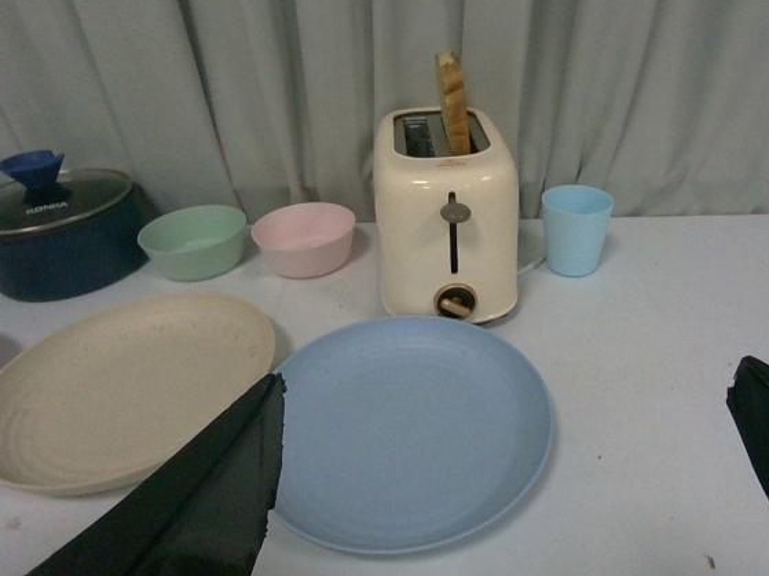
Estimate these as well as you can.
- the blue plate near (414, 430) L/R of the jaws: left
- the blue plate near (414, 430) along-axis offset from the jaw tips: 0.217 meters
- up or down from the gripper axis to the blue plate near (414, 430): down
